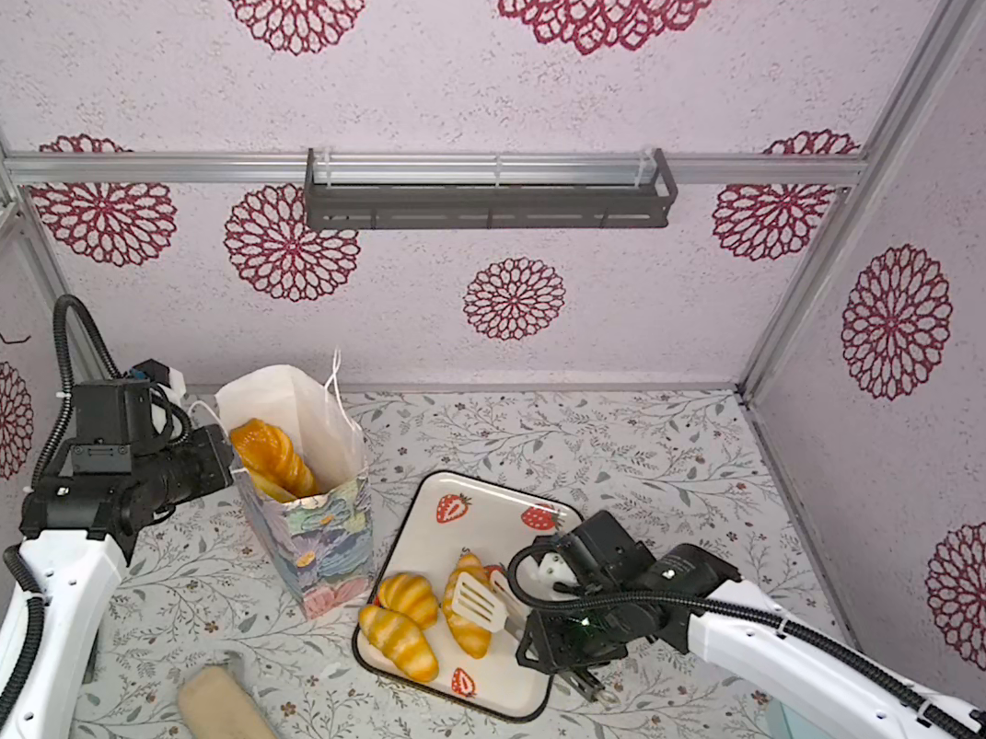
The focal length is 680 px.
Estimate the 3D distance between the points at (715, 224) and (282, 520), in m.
0.792
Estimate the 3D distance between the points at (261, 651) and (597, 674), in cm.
45.3
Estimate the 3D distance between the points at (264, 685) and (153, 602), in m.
0.209
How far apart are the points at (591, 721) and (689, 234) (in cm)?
73.1
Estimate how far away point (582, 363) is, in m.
1.265
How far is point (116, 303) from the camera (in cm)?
113.7
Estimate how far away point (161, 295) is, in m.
1.125
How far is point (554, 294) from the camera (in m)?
1.143
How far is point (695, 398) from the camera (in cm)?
124.0
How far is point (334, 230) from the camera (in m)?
1.049
